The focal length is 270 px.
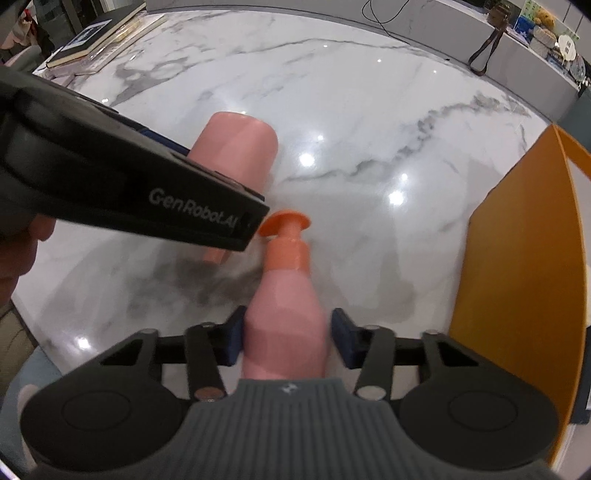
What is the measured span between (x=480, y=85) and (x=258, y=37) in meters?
0.338

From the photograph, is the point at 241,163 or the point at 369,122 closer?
the point at 241,163

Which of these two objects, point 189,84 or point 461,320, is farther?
point 189,84

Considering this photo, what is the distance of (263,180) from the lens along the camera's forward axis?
17.9cm

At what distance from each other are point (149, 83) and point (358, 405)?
39.2 centimetres

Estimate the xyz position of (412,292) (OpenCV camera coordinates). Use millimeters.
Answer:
(84, 30, 177)

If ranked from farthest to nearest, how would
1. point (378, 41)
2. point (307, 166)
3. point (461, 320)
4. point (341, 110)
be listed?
point (378, 41)
point (341, 110)
point (307, 166)
point (461, 320)

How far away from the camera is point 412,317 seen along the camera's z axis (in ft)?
0.559

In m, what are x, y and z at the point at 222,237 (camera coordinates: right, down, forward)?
(-0.022, -0.004, 0.087)

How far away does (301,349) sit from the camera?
0.360ft

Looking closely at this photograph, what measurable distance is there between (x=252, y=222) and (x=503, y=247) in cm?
14.4

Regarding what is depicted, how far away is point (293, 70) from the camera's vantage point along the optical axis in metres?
0.274

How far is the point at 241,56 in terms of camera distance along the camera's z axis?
29.2 centimetres

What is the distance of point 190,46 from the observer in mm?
316

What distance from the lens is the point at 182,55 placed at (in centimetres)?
30.4

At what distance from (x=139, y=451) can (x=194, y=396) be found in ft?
0.067

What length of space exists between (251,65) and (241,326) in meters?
0.307

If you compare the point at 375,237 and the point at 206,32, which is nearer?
the point at 375,237

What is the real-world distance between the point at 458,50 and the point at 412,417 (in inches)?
66.06

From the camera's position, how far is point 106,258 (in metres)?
0.188

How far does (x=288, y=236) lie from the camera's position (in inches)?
5.90

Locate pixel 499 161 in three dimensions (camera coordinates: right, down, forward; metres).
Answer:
(0.226, -0.095, 0.227)

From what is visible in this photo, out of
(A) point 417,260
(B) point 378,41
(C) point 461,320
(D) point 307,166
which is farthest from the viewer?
(B) point 378,41
